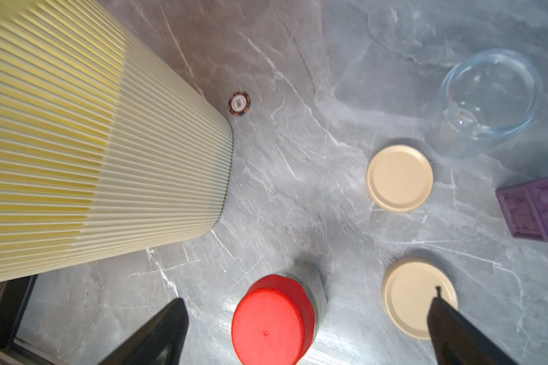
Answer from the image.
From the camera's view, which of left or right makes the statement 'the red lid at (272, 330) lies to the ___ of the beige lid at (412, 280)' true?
left
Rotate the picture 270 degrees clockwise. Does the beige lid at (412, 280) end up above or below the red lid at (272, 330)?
above
